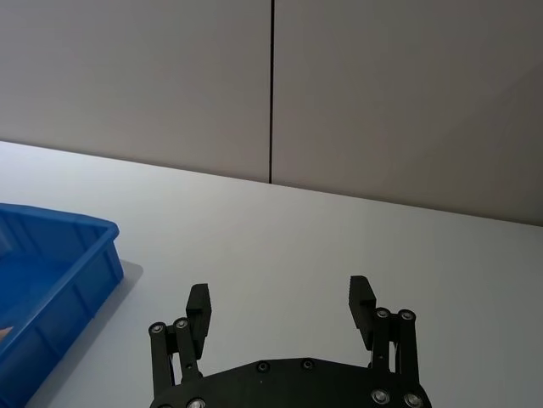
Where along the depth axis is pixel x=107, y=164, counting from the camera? About 0.594 m
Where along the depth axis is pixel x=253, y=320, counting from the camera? About 0.353 m
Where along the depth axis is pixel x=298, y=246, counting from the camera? About 0.440 m
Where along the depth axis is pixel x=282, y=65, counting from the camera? About 0.448 m
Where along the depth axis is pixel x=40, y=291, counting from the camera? About 0.372 m
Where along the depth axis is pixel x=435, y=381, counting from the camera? About 0.302 m
